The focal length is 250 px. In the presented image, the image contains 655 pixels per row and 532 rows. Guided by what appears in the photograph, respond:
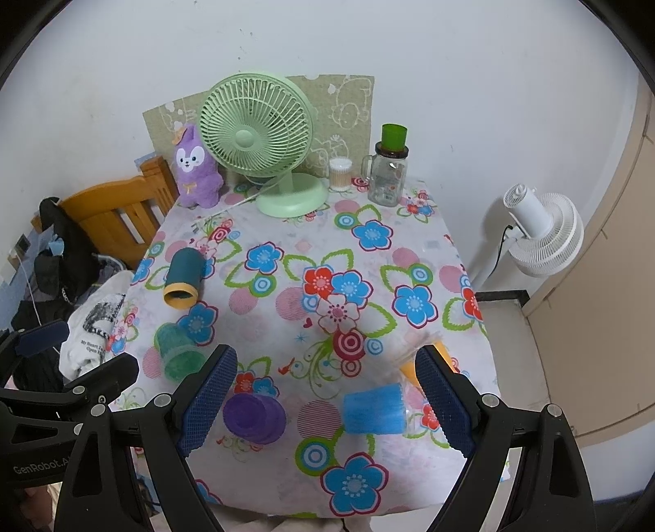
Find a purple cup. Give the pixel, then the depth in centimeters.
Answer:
(254, 413), 23.7 centimeters

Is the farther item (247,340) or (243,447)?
(247,340)

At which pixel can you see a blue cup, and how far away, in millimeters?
[373,409], 256 millimeters

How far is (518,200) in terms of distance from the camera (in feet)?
1.673

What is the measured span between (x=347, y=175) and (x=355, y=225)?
145 mm

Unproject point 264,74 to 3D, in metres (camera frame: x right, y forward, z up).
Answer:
(-0.091, 0.276, 0.307)

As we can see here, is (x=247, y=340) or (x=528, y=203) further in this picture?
(x=528, y=203)

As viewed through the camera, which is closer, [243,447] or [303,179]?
[243,447]

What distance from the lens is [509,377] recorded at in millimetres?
968

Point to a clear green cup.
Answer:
(177, 352)

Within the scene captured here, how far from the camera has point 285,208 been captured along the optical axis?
0.542 metres

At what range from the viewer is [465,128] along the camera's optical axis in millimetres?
509

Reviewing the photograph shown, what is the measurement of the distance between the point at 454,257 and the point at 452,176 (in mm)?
332

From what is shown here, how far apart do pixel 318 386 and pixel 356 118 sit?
1.897ft

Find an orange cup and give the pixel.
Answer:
(409, 366)

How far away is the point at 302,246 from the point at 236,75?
34.2 cm

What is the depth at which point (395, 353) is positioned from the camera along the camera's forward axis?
355 millimetres

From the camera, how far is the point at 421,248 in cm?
48.1

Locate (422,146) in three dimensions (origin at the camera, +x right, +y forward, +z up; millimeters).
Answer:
(258, 568, 356)

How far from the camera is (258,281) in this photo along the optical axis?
44.1 centimetres

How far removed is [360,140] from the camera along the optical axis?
56.7cm
